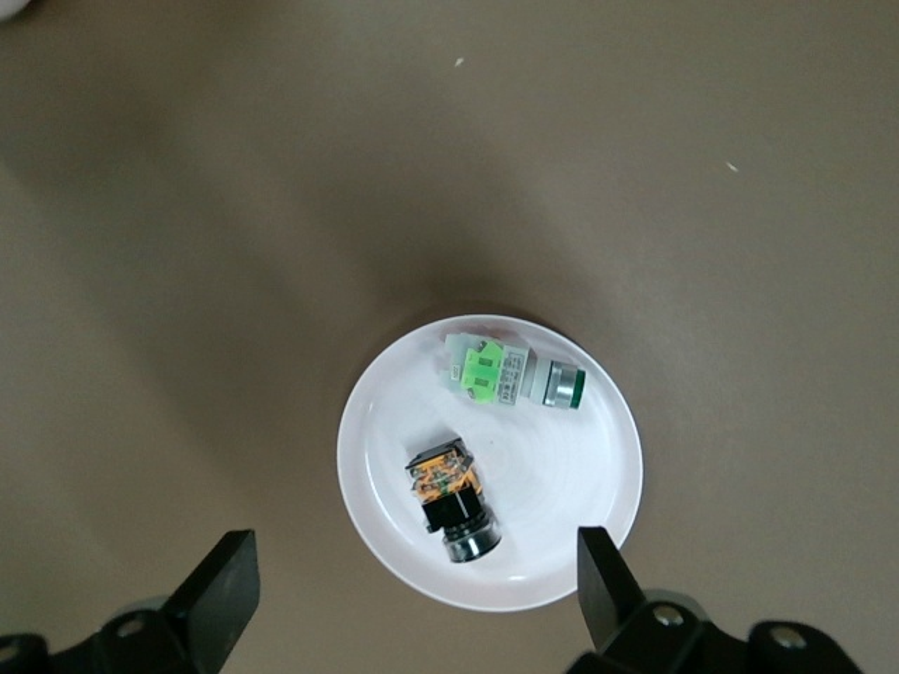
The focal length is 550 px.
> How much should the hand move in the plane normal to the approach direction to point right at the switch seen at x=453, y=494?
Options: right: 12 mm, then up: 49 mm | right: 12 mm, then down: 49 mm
right: 12 mm, then down: 49 mm
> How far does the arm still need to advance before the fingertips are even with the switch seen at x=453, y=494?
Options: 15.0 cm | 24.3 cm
15.0 cm
